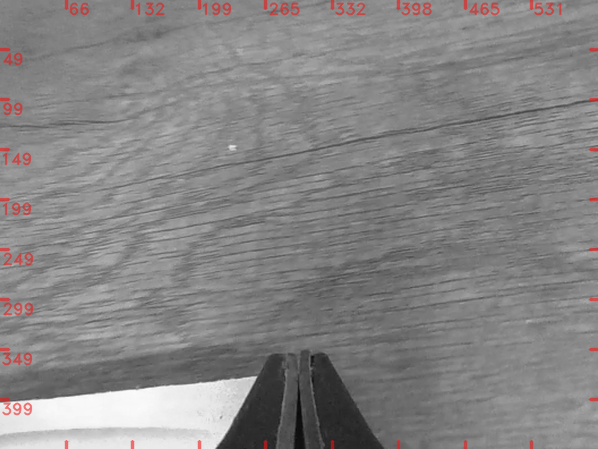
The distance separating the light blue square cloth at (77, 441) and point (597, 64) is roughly 162mm.
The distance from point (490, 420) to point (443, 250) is 40mm.
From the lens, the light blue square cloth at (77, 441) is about 113mm away.
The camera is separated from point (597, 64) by 108mm.
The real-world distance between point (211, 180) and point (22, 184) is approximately 58mm.
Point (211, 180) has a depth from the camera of 119mm.
